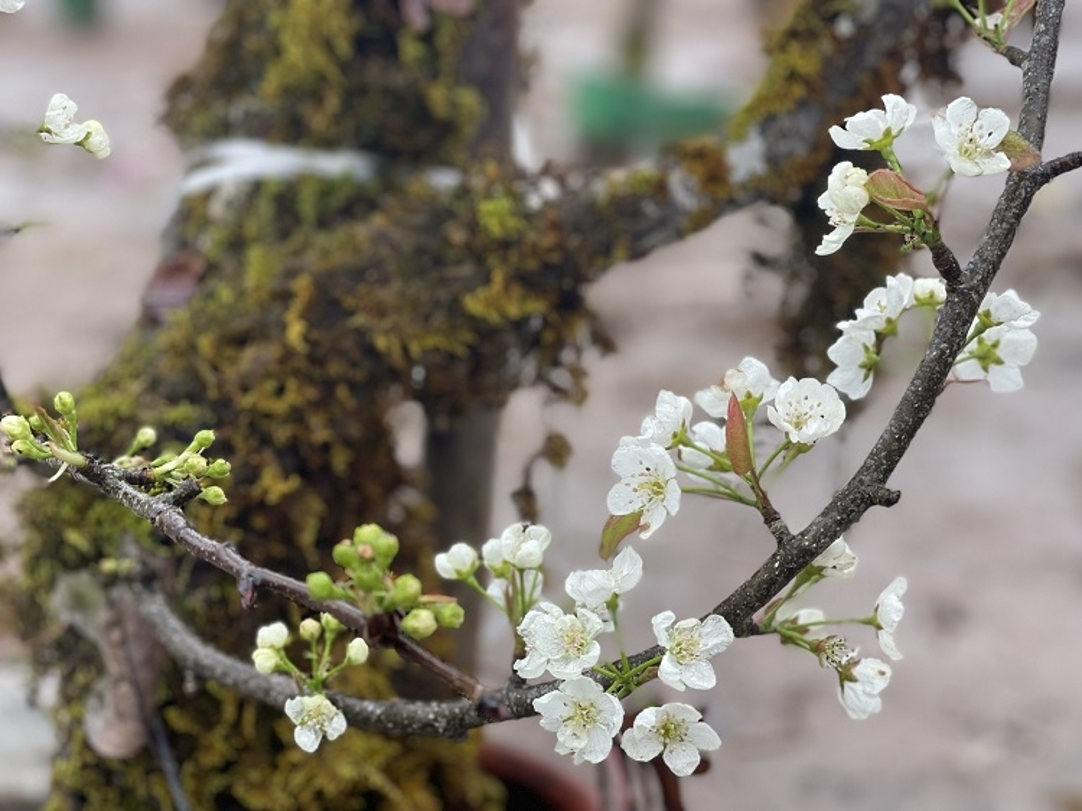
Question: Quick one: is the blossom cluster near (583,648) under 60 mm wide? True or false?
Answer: False

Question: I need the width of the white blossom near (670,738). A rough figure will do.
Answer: 26 mm

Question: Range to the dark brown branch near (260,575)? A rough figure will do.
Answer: 431 mm

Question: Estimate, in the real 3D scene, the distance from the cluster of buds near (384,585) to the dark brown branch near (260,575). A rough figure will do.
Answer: 37 mm

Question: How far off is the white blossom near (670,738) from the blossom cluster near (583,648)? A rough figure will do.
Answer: 39 mm

